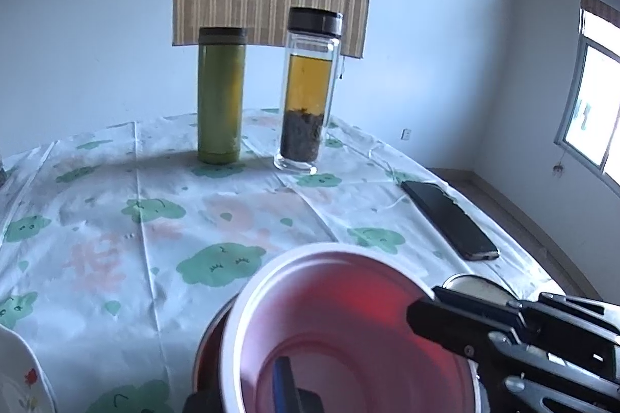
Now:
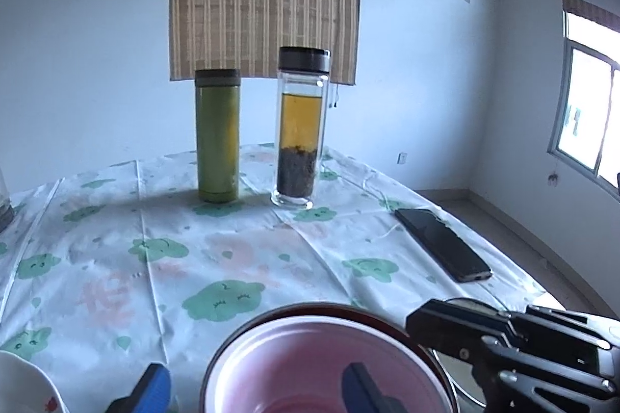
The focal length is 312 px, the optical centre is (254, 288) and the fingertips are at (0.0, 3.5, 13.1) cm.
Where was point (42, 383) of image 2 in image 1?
[23, 352]
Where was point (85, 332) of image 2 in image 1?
[73, 297]
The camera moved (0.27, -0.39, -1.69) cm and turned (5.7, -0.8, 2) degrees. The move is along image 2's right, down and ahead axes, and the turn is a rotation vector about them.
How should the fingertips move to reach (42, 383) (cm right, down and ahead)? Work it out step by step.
In image 1: (23, 352)
Lens distortion: too large to triangulate
Depth ≈ 14.6 cm
Right of the camera ≈ -12.4 cm
Down from the camera ≈ 5.6 cm
Offset = (right, down, depth) − fingertips = (-12.4, 5.6, 14.6) − (0.0, 3.5, 13.1) = (-12.4, 2.1, 1.5) cm
Is that point where the fingertips would close? no
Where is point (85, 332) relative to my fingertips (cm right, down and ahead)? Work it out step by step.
In image 1: (73, 297)
Lens distortion: too large to triangulate
Depth ≈ 23.1 cm
Right of the camera ≈ -14.0 cm
Down from the camera ≈ 3.7 cm
Offset = (right, down, depth) − fingertips = (-14.0, 3.7, 23.1) − (0.0, 3.5, 13.1) = (-14.0, 0.2, 10.0) cm
Is that point where the fingertips would close? no
